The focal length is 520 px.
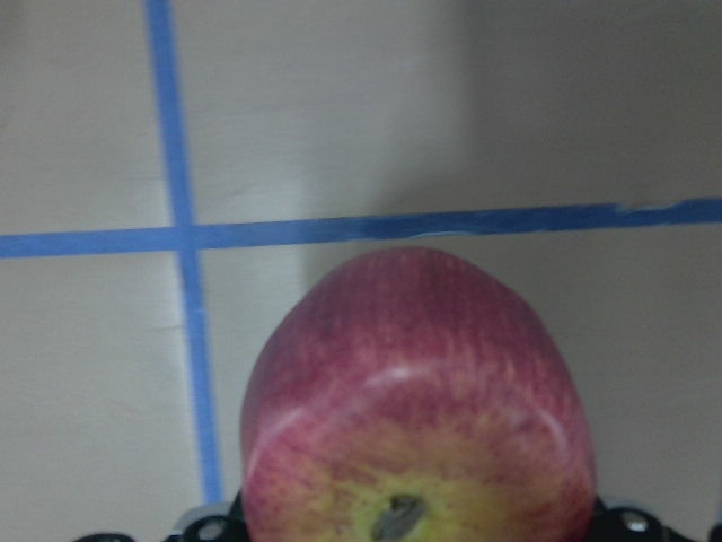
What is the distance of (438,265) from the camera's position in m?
0.140

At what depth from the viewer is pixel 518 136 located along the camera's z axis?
203mm

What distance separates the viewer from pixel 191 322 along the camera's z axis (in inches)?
8.95

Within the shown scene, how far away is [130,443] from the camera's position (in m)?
0.243

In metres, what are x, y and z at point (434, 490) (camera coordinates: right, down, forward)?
(0.015, 0.045, 0.109)

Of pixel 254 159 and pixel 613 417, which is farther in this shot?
pixel 613 417

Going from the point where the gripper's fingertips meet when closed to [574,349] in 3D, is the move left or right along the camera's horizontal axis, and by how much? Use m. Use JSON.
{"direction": "right", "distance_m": 0.078}

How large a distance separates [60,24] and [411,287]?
0.578 feet

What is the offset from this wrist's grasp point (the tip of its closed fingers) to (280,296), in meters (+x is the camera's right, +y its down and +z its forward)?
(-0.048, -0.048, 0.062)

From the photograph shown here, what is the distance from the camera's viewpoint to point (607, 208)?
0.209m

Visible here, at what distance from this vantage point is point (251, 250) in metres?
0.218

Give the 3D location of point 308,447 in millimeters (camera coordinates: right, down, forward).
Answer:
(-11, 35, 106)

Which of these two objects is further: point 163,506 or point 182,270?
point 163,506

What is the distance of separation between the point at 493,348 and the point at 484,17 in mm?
138

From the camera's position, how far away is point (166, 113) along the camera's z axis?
206mm

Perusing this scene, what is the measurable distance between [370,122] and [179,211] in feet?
0.282

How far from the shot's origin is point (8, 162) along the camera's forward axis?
0.698 feet

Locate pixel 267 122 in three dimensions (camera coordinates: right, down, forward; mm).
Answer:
(-38, -59, 205)

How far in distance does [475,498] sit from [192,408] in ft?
0.541

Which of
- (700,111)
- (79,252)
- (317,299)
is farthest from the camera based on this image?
(79,252)

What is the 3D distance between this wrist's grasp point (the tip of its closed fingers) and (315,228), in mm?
99

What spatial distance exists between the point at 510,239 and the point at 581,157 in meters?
0.041

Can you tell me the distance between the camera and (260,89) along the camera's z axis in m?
0.202

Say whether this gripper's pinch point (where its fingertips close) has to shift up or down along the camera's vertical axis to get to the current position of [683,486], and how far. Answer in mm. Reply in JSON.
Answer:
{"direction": "down", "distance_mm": 40}

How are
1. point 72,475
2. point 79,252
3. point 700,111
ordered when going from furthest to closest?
point 72,475 > point 79,252 > point 700,111

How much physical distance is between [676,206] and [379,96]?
0.125 m

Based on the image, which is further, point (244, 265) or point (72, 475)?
point (72, 475)
